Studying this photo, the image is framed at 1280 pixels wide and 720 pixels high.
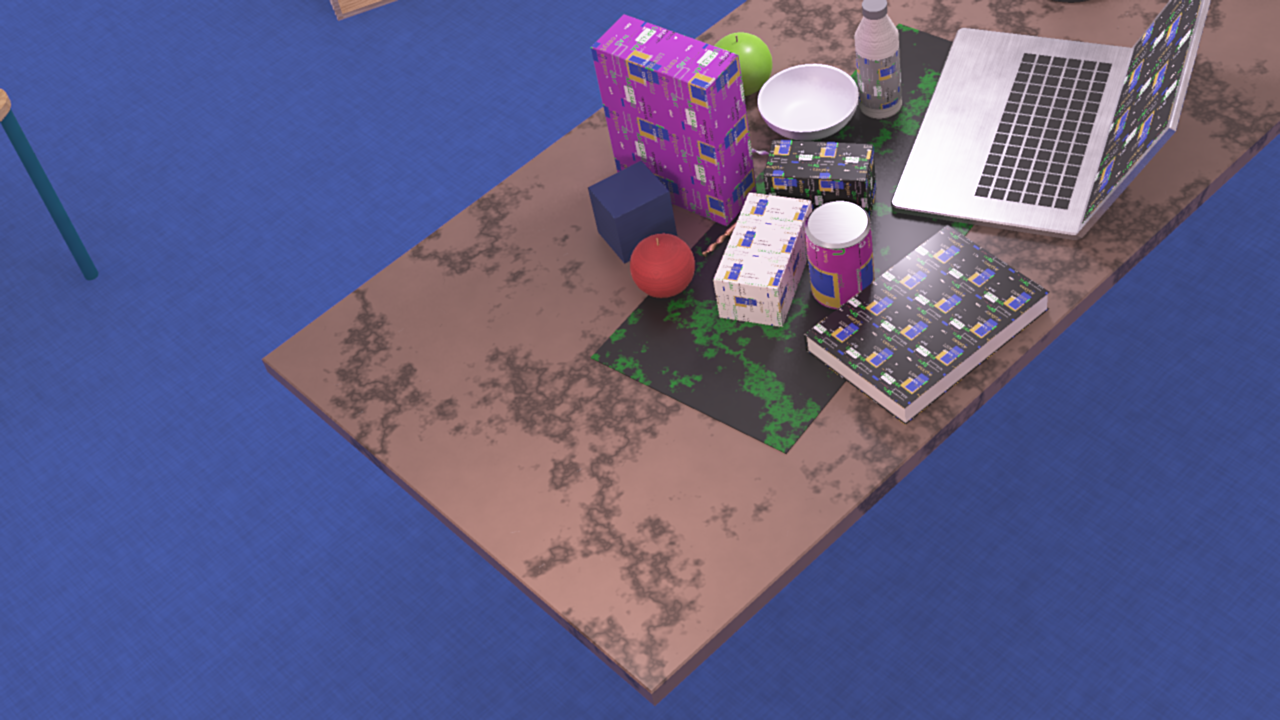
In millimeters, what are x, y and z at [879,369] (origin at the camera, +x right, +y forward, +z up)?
(263, 2022, -10)

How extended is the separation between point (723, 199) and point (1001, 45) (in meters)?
0.449

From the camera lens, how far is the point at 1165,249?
324.2 centimetres

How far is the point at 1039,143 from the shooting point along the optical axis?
88.12 inches

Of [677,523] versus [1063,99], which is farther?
[1063,99]

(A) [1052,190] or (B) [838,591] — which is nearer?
(A) [1052,190]

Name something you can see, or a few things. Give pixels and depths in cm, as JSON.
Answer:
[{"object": "box", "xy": [677, 115], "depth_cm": 214.2}]

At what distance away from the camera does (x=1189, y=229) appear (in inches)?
128.50

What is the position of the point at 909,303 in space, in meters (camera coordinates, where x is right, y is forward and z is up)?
(0.304, 2.078, 0.064)

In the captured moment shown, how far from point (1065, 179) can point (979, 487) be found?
2.905 ft

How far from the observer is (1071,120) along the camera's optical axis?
7.401ft

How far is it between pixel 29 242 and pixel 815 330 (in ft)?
7.102

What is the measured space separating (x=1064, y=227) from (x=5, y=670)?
1.884 metres

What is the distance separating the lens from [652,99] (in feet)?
7.055

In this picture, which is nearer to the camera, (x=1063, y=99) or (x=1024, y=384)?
(x=1063, y=99)

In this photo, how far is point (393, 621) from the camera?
296.5 cm

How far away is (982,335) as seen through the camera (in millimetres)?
2032

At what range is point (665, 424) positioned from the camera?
80.92 inches
